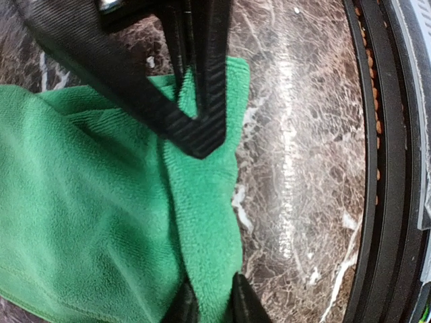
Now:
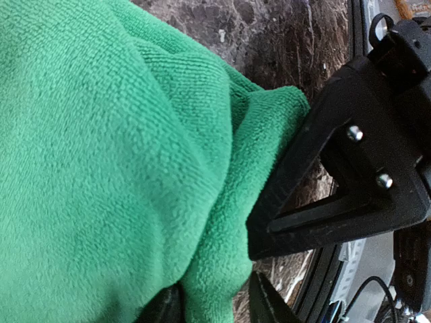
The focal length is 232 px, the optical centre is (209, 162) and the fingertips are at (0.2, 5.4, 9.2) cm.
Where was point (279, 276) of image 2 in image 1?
[310, 265]
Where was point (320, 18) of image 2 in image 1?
out of view
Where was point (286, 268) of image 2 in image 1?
[319, 254]
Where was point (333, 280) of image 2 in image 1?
[417, 256]
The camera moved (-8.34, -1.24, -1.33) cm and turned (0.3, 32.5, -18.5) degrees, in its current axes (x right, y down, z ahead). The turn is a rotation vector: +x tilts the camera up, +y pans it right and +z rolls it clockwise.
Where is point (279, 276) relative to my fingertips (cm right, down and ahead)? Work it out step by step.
Match in image 1: (310, 265)
Lens distortion: large, but it has little effect on this depth
Corrected for the turn = (310, 265) rotated by (-0.3, -32.5, 18.5) degrees = (138, 267)
Parallax in x = 138 - 279 = -141 px
Pixels from centre = 138 - 209 = -71 px
Depth = (focal length × move right - pixels from centre × move ahead) / parallax = (232 × (-8.34) - (-71) × (-1.33)) / (-141) = (-1934.88 - 94.43) / (-141) = -2029.31 / (-141) = 14.4 cm
Right of the camera ≈ 4.8 cm
Down from the camera ≈ 8.1 cm
Offset = (right, down, depth) - fingertips = (4.8, 8.1, 14.4) - (0.2, 5.4, 9.2) = (4.6, 2.7, 5.2) cm
Is that point where the fingertips would close? no
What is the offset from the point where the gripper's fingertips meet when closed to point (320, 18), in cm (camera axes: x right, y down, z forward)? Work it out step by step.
Match in image 1: out of view, so can't triangulate
Estimated depth ≈ 16.0 cm
Right of the camera ≈ 9.8 cm
Down from the camera ≈ -12.6 cm
Offset = (right, down, depth) - fingertips = (9.8, -12.6, 16.0) - (0.2, 5.4, 9.2) = (9.6, -18.0, 6.8) cm
Is that point where the fingertips would close? no
